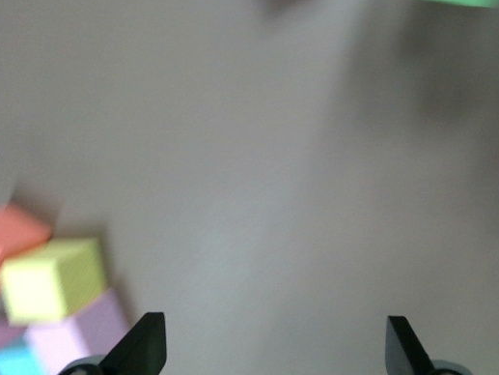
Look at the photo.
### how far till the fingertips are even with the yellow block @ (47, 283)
18.6 centimetres

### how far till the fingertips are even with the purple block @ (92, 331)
20.5 centimetres

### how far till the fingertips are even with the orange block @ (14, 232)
22.1 centimetres

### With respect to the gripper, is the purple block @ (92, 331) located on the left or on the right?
left

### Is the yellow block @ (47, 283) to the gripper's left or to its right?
left

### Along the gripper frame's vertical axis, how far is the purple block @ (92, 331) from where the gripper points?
9.7 centimetres down

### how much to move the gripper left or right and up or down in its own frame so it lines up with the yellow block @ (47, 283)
23.1 centimetres left / 4.0 centimetres down

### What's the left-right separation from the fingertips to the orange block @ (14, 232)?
28.6 centimetres left

